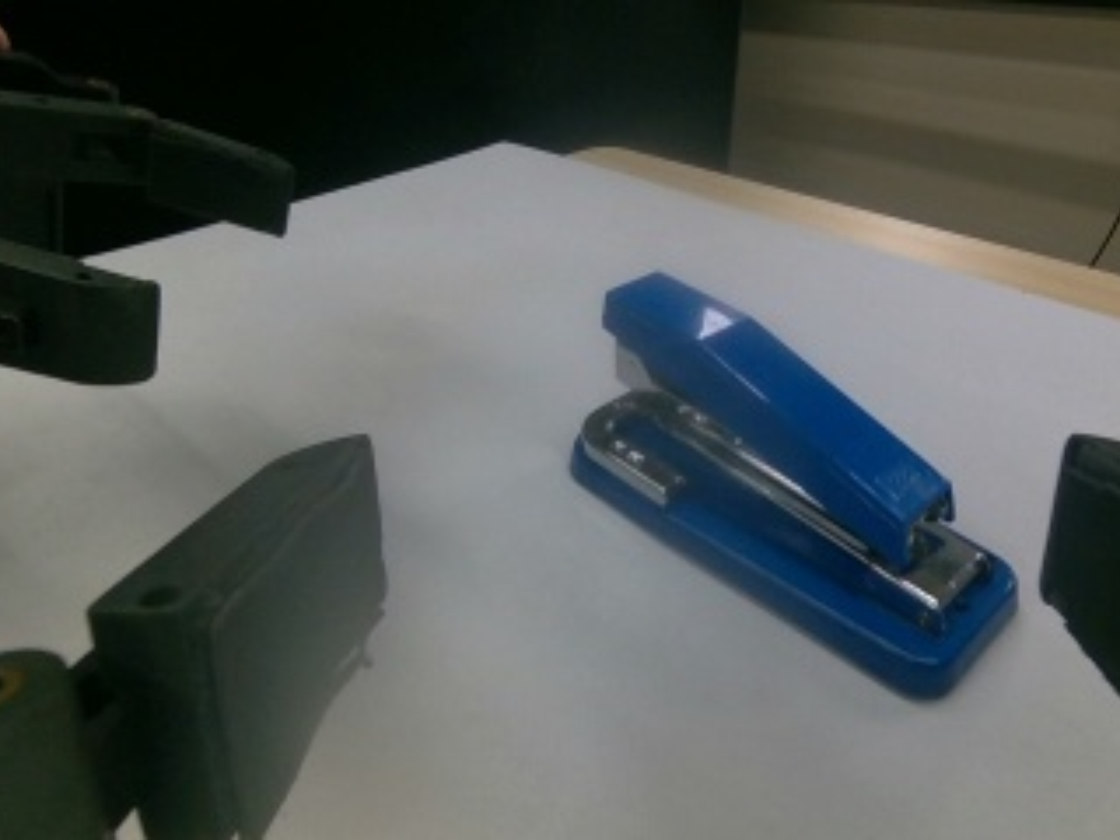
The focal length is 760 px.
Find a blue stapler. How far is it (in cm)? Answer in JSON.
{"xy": [733, 453], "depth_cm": 21.5}
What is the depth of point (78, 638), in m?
0.199
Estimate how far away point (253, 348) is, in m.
0.326
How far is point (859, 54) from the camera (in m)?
1.413
